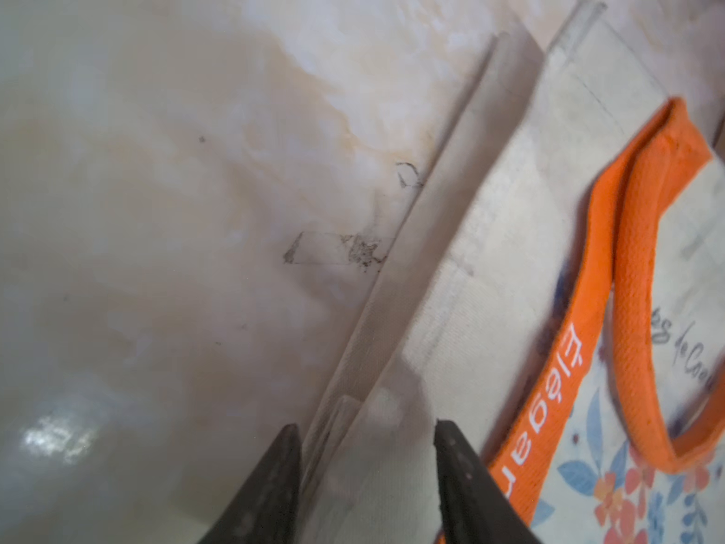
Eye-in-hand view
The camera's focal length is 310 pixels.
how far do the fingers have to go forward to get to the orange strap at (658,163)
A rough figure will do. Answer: 9 centimetres from the fingertips.
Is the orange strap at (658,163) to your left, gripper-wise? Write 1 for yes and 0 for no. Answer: 0
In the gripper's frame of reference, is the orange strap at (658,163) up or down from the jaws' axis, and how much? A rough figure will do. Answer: Go 6 centimetres up.
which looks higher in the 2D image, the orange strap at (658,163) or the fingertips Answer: In the 2D image, the orange strap at (658,163) appears higher than the fingertips.
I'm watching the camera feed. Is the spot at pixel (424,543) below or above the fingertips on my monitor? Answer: The spot at pixel (424,543) appears below the fingertips in the 2D image.
